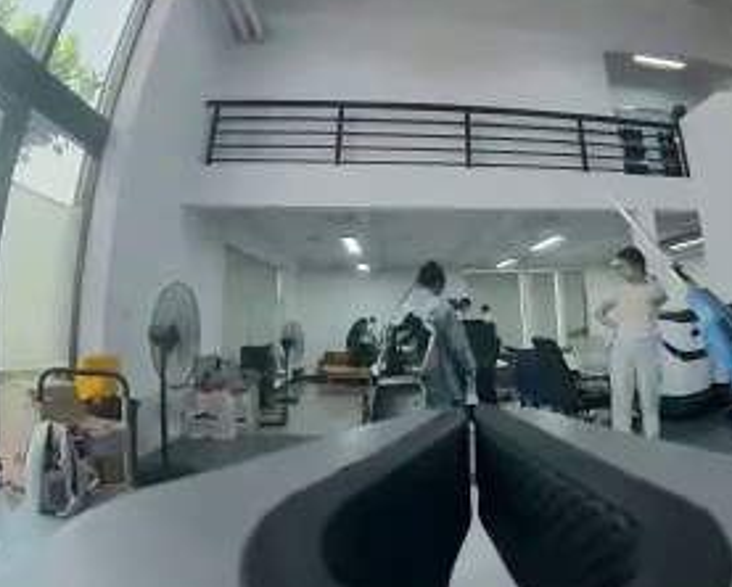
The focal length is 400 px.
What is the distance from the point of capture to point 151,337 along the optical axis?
2.961 meters

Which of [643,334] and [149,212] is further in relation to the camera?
[149,212]

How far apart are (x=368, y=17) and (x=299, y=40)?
0.935 meters

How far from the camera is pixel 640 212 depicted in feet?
12.432

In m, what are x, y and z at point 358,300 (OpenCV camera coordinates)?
(-0.150, 0.128, 7.590)

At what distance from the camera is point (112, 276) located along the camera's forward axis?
318.3 cm

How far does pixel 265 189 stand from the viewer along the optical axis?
417.4 centimetres

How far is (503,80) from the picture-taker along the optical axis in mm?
4144

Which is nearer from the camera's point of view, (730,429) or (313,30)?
(730,429)

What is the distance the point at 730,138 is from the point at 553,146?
6.924 ft

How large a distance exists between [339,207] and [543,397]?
8.770 feet

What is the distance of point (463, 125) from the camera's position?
13.645 ft

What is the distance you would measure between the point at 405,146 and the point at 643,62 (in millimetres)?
3907

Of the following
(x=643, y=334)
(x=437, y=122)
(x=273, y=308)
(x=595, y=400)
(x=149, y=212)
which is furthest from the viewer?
(x=273, y=308)

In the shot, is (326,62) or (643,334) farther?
(326,62)

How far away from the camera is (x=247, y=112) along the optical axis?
4.373 meters

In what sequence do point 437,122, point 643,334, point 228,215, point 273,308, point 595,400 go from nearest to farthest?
point 643,334, point 595,400, point 437,122, point 228,215, point 273,308

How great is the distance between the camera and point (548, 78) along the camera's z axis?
4.109 meters

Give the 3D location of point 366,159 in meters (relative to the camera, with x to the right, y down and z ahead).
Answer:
(-0.033, -1.467, 4.282)

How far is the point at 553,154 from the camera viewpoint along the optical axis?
408.2 cm

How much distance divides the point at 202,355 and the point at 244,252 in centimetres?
199.3

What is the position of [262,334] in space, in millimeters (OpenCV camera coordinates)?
(-1735, 708, 6962)

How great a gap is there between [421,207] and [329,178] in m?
1.027
